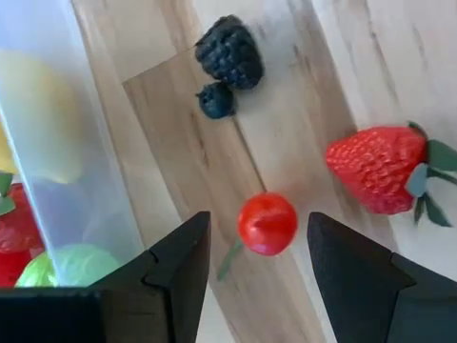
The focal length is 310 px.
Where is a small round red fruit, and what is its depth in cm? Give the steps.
Pixel: (268, 215)
Opposite edges: (245, 245), (288, 202)
Span in pixels = √((288 - 245)² + (245 - 202)²) = 61 px
True span ≈ 2.3 cm
Distance = focal length · true span / span in pixels = 310 · 2.3 / 61 = 11.7 cm
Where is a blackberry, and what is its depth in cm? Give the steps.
Pixel: (228, 55)
Opposite edges: (208, 31), (258, 81)
Span in pixels = √((258 - 208)² + (81 - 31)²) = 71 px
True span ≈ 2.5 cm
Distance = focal length · true span / span in pixels = 310 · 2.5 / 71 = 10.9 cm
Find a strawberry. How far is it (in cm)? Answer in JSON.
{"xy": [384, 161], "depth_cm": 9.9}
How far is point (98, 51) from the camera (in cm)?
13.7
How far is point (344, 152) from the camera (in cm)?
11.2
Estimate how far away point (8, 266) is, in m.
0.123
